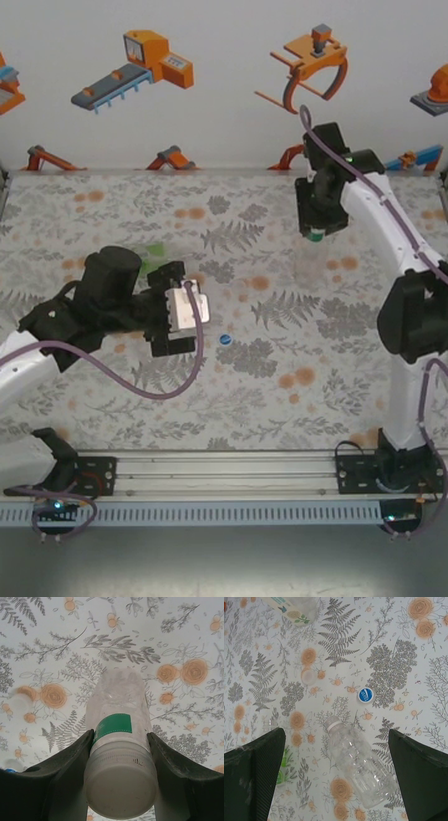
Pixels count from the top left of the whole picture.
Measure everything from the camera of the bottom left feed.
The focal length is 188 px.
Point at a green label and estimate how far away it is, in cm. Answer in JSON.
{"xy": [112, 726], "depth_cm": 12.6}
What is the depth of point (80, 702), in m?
0.29
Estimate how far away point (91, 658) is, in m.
0.27
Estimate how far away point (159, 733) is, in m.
0.32
